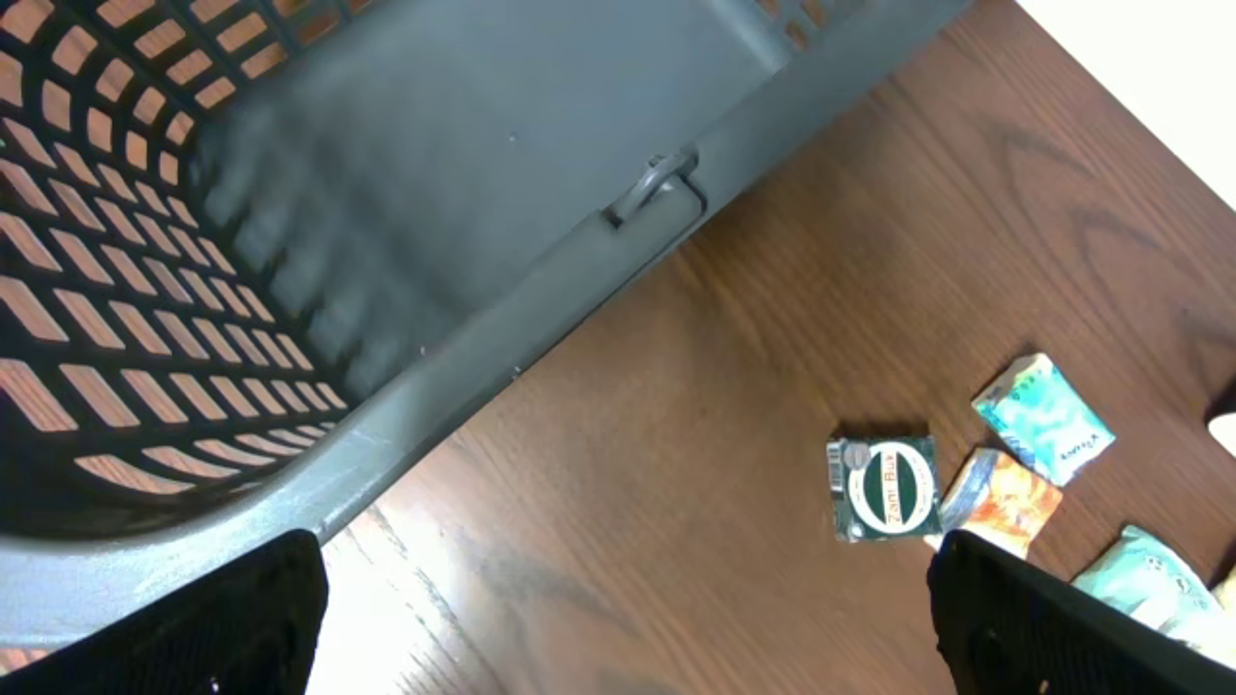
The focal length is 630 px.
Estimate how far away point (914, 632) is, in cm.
40.0
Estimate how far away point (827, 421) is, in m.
0.416
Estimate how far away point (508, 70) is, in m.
0.397
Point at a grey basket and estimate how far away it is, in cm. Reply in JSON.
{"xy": [315, 242], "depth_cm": 37.3}
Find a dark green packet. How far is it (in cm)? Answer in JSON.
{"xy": [881, 470], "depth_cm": 39.0}
